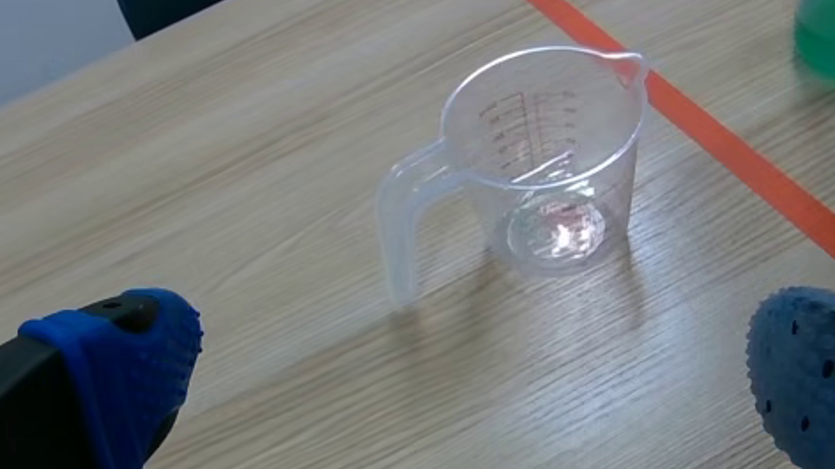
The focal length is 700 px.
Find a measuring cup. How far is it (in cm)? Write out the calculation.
Position in the image: (538, 144)
Edges: (494, 61), (536, 273)
Size in the image = sqrt((536 - 494)^2 + (273 - 61)^2) = 216 px
Real size ≈ 10.7 cm
Depth = focal length * real size / size in the image = 700 * 10.7 / 216 = 34.7 cm
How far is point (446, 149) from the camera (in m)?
0.314
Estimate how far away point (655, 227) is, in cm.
36.5
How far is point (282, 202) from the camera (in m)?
0.444
